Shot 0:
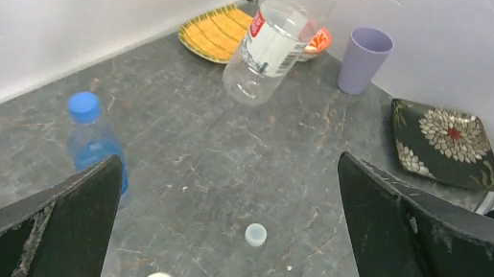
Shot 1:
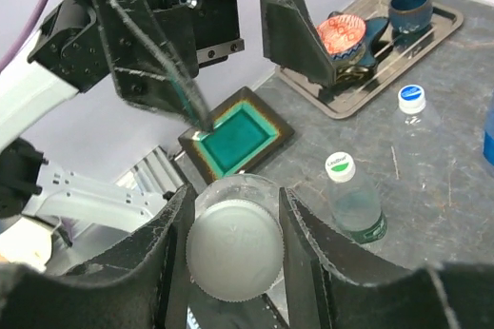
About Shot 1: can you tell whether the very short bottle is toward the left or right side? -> right
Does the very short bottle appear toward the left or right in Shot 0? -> left
